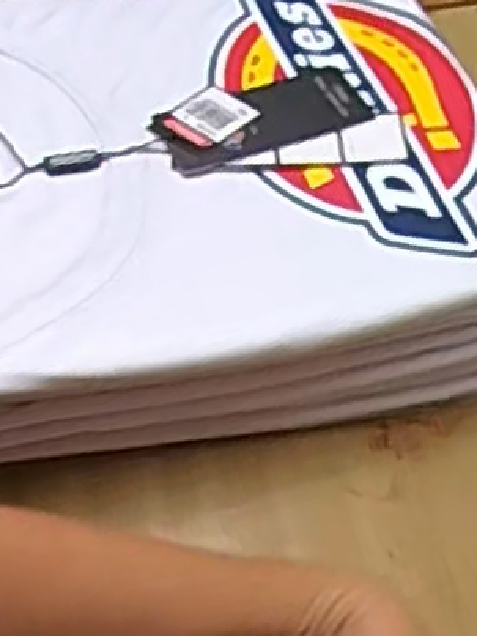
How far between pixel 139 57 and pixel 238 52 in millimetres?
56

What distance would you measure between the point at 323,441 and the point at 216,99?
0.191 metres

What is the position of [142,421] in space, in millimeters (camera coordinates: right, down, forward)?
(-46, 49, 500)

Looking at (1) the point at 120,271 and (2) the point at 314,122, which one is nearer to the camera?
(1) the point at 120,271

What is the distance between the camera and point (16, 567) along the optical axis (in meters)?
0.379

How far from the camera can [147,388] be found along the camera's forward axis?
48.4 centimetres

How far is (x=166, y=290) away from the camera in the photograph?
490 millimetres

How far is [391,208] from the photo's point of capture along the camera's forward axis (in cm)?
54.0

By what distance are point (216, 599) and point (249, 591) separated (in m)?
0.014

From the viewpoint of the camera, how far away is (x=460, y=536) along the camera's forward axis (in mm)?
502

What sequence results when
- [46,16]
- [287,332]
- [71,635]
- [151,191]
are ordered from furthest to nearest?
[46,16]
[151,191]
[287,332]
[71,635]

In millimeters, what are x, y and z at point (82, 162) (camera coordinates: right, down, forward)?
(-79, -78, 538)

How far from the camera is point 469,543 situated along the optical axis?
1.640 feet

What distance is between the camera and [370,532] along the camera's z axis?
501mm

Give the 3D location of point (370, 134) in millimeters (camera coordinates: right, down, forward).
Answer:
(67, -93, 564)

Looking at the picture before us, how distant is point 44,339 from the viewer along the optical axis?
1.497 feet

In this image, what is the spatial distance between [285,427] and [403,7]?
0.261m

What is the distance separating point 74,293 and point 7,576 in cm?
14.8

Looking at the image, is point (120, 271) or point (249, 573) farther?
point (120, 271)

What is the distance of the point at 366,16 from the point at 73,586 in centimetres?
38.9

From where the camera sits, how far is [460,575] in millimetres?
491

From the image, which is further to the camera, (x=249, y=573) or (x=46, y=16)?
(x=46, y=16)

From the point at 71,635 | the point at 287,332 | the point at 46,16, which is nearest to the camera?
the point at 71,635
